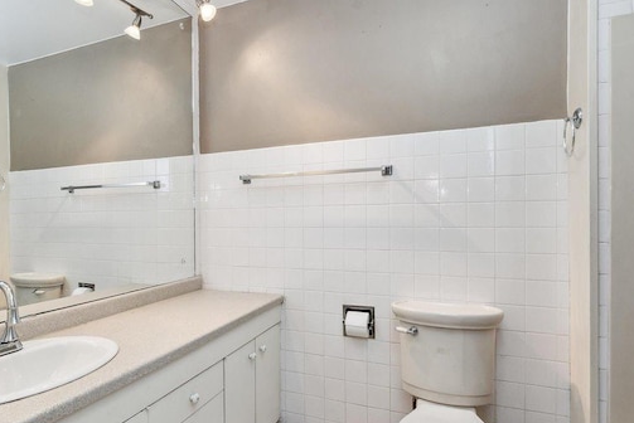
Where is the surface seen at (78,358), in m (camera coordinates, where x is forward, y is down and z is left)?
(1.15, 0.50, 0.81)

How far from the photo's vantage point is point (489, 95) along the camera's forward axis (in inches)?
65.5

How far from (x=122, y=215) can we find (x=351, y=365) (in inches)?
55.6

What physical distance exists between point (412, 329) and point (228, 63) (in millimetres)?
1743

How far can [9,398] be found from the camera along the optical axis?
29.9 inches

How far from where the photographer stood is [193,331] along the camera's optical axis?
1.29m

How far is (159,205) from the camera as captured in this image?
1.95 meters

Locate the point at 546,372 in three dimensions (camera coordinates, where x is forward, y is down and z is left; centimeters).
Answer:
(156, 67, -94)

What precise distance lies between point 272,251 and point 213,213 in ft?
1.47

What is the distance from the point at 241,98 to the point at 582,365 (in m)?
1.98

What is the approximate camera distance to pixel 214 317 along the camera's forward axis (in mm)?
1472

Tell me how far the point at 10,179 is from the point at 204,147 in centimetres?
99

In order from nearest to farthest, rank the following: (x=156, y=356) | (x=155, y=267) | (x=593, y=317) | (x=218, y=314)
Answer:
(x=156, y=356) < (x=593, y=317) < (x=218, y=314) < (x=155, y=267)

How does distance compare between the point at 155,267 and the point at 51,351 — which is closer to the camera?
the point at 51,351

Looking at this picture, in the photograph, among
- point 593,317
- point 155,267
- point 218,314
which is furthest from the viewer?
point 155,267

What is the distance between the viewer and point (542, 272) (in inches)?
61.8

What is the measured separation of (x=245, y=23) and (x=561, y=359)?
7.43ft

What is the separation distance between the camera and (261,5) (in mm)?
2025

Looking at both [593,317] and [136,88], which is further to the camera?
[136,88]

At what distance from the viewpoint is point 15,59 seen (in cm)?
137

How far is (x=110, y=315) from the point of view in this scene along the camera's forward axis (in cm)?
152

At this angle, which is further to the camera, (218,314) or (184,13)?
(184,13)

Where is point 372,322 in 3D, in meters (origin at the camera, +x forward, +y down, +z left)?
(1.76, 0.54, -0.26)
